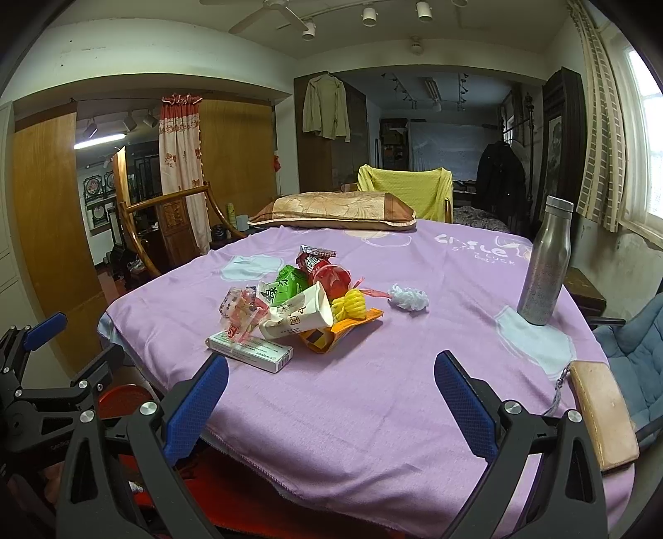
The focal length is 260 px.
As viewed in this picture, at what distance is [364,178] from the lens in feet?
4.841

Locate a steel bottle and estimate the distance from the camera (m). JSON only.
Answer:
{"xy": [545, 265], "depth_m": 0.297}

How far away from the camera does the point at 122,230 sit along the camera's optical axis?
289.4cm

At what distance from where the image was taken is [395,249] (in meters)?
0.659

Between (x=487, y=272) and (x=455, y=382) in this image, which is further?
(x=487, y=272)

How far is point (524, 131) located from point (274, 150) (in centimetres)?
308.7

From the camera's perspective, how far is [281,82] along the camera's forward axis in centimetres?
204.9

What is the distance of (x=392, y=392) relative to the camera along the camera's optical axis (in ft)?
0.832

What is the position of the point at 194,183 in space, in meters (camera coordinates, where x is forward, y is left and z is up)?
(1.796, 1.165, 0.834)

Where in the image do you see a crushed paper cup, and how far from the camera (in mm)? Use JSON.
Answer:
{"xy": [300, 317], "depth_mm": 281}

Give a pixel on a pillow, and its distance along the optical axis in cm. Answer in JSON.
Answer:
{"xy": [331, 210], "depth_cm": 87.0}

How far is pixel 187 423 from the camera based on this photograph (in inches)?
2.68

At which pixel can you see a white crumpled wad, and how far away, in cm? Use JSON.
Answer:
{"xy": [408, 296], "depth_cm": 38.3}

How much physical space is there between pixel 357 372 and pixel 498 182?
256.0cm

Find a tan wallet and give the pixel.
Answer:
[603,413]

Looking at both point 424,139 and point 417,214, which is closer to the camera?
point 417,214

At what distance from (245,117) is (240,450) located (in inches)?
109.43

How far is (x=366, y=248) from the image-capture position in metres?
0.669

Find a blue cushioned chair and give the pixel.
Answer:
(635, 344)

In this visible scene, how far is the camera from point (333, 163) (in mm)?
2510

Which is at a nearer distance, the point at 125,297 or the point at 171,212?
the point at 125,297

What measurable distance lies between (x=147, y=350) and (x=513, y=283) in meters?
0.701

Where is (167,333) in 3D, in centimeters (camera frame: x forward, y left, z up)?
(33.3, 26.1, -8.0)
